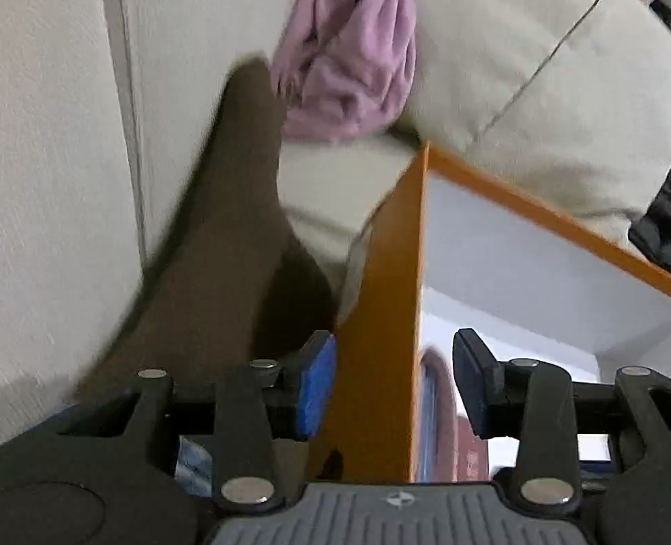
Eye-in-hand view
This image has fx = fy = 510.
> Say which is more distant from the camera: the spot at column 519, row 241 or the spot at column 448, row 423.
the spot at column 519, row 241
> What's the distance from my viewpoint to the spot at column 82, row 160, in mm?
216 millimeters
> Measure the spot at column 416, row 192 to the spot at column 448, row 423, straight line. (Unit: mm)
125 millimeters
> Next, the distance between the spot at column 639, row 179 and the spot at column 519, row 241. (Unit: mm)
302 millimeters
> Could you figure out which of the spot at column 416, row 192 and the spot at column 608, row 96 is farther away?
the spot at column 608, row 96
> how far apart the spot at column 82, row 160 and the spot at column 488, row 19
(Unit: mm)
431 millimeters
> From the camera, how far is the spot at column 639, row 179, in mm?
516 millimeters
